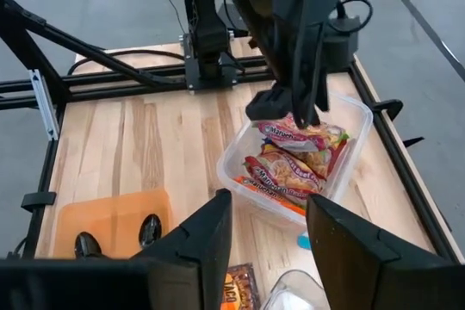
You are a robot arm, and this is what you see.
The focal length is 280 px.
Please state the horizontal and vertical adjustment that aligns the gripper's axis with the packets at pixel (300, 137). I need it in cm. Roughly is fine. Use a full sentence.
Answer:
The alignment correction needed for the packets at pixel (300, 137) in the gripper's frame is 9 cm to the right and 8 cm down.
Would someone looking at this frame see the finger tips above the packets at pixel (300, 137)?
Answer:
No.
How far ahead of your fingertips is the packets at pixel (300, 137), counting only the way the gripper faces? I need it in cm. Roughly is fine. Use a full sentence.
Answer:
Counting only the direction the gripper points, the packets at pixel (300, 137) are ahead of the jaw tips by 38 cm.
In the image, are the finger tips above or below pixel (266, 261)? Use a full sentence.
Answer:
In the image, the finger tips are above pixel (266, 261).
